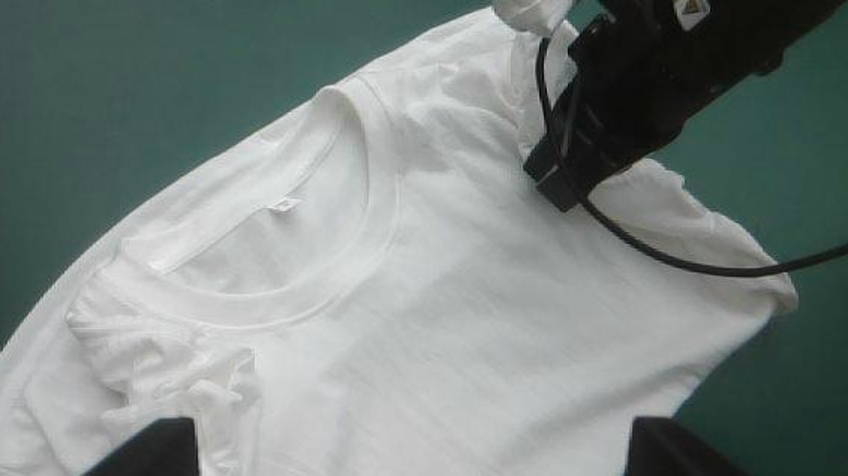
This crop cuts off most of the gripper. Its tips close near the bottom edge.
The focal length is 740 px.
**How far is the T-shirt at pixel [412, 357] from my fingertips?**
Approximately 31 cm.

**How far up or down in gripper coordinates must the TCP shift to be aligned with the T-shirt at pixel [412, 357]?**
Down: 12 cm.

